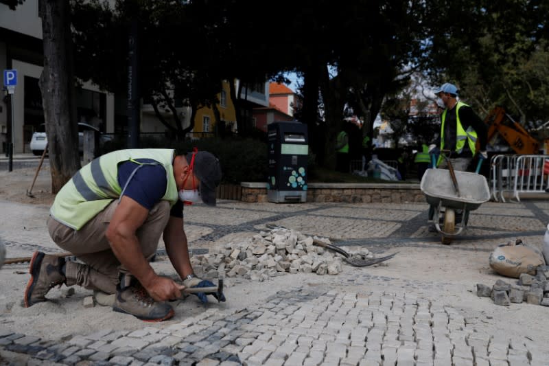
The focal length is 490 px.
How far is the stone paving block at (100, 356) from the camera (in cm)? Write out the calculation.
Opposite edges: (90, 355), (109, 357)
Real span: about 9.2 cm
Span in the image = sqrt((109 - 90)^2 + (357 - 355)^2) = 19 px
Distance from the camera = focal length * real span / span in the image = 490 * 9.2 / 19 = 237.3 cm
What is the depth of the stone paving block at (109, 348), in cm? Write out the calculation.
Opposite edges: (98, 350), (118, 346)
Real span: about 10.3 cm
Span in the image = sqrt((118 - 98)^2 + (350 - 346)^2) = 20 px
Distance from the camera = focal length * real span / span in the image = 490 * 10.3 / 20 = 252.3 cm
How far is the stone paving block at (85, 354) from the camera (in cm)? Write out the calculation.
Opposite edges: (74, 353), (95, 351)
Real span: about 10.5 cm
Span in the image = sqrt((95 - 74)^2 + (353 - 351)^2) = 21 px
Distance from the camera = focal length * real span / span in the image = 490 * 10.5 / 21 = 245.0 cm
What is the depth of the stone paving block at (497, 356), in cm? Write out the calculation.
Opposite edges: (488, 356), (506, 355)
Real span: about 9.3 cm
Span in the image = sqrt((506 - 488)^2 + (356 - 355)^2) = 18 px
Distance from the camera = focal length * real span / span in the image = 490 * 9.3 / 18 = 253.2 cm
